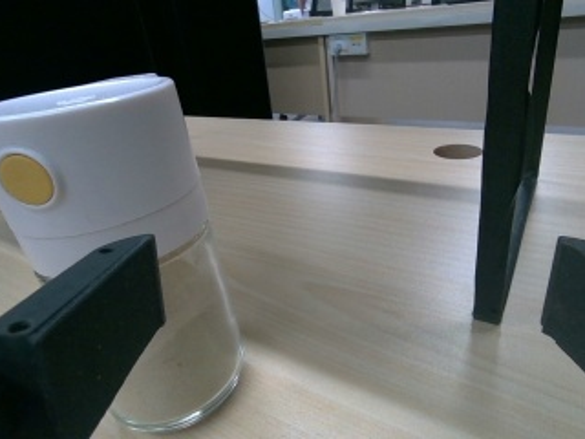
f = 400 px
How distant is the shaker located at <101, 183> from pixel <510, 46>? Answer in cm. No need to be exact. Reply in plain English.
Estimated: 17 centimeters.
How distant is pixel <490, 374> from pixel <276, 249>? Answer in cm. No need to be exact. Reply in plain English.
Estimated: 18 centimeters.
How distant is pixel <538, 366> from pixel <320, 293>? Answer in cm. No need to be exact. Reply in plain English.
Estimated: 13 centimeters.
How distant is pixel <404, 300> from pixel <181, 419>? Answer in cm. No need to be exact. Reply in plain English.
Estimated: 14 centimeters.
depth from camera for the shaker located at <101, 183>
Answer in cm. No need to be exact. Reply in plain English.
Its depth is about 14 centimeters.
